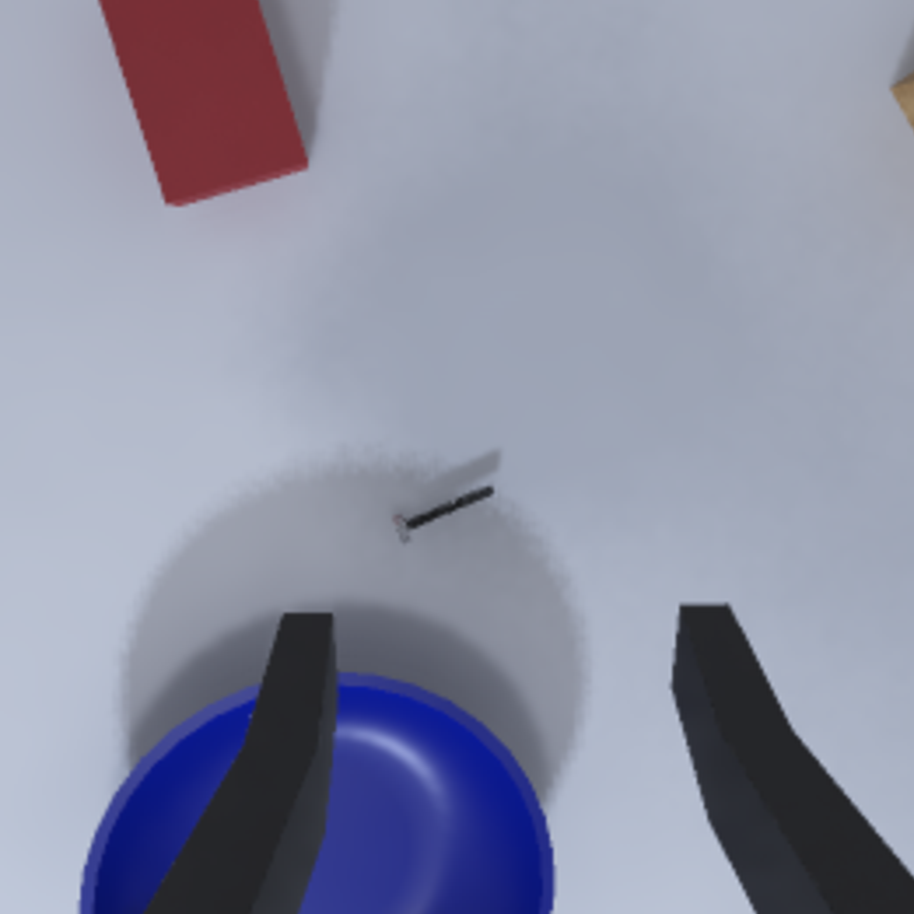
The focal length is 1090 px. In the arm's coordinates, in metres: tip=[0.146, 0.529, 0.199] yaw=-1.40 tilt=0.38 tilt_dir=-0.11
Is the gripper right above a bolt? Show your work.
Bolt: at (435, 513)
Where the gripper would land: (427, 482)
Offset right in the image: about 0.002 m
Offset up in the image: about -0.006 m
Image right, in the arm's axes = (cos(yaw), sin(yaw)) = (cos(-1.40), sin(-1.40)) = (0.170, -0.985)
Image up, in the arm's axes = (-sin(yaw), cos(yaw)) = (0.985, 0.170)
Move = offset right * image right + offset up * image up = 0.002 * (0.170, -0.985) + (-0.006) * (0.985, 0.170) = (-0.006, -0.003) m
New position = tip + move = (0.146, 0.529) + (-0.006, -0.003) = (0.140, 0.526) m
Length of the move = sqrt((-0.006)^2 + (-0.003)^2) = 0.007 m
Lined up (within 0.02 m)? 0.007 < 0.02, so yes
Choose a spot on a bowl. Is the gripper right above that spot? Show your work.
Bowl: at (390, 863)
Where the gripper would land: (427, 482)
Offset right in the image: about -0.011 m
Offset up in the image: about -0.094 m
Image right, in the arm's axes = (cos(yaw), sin(yaw)) = (cos(-1.40), sin(-1.40)) = (0.170, -0.985)
Image up, in the arm's axes = (-sin(yaw), cos(yaw)) = (0.985, 0.170)
Move = offset right * image right + offset up * image up = -0.011 * (0.170, -0.985) + (-0.094) * (0.985, 0.170) = (-0.094, -0.005) m
New position = tip + move = (0.146, 0.529) + (-0.094, -0.005) = (0.052, 0.524) m
Length of the move = sqrt((-0.094)^2 + (-0.005)^2) = 0.094 m
Lined up (within 0.02 m)? 0.094 >= 0.02, so no
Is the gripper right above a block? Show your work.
Block: at (201, 68)
Where the gripper would land: (427, 482)
Offset right in the image: about -0.048 m
Offset up in the image: about 0.096 m
Image right, in the arm's axes = (cos(yaw), sin(yaw)) = (cos(-1.40), sin(-1.40)) = (0.170, -0.985)
Image up, in the arm's axes = (-sin(yaw), cos(yaw)) = (0.985, 0.170)
Move = offset right * image right + offset up * image up = -0.048 * (0.170, -0.985) + 0.096 * (0.985, 0.170) = (0.086, 0.064) m
New position = tip + move = (0.146, 0.529) + (0.086, 0.064) = (0.232, 0.593) m
Length of the move = sqrt(0.086^2 + 0.064^2) = 0.107 m
Lined up (within 0.02 m)? 0.107 >= 0.02, so no
